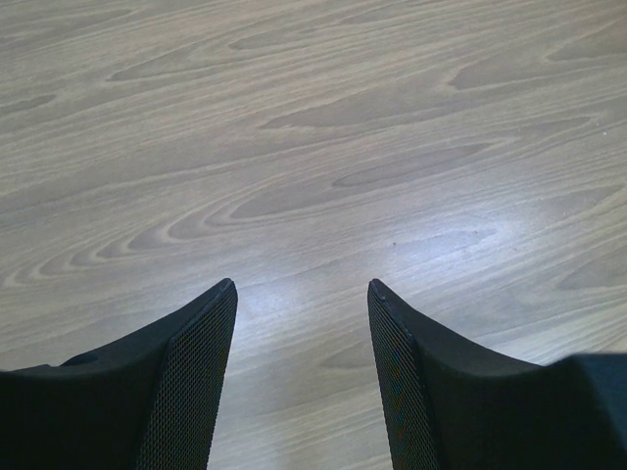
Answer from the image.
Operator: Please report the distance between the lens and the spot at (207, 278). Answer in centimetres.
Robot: 32.8 centimetres
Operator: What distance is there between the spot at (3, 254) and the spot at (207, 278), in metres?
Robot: 0.180 metres
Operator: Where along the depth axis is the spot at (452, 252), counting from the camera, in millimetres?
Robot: 338 millimetres
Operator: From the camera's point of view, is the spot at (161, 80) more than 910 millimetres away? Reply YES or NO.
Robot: NO
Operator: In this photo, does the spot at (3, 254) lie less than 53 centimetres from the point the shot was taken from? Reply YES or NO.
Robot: YES
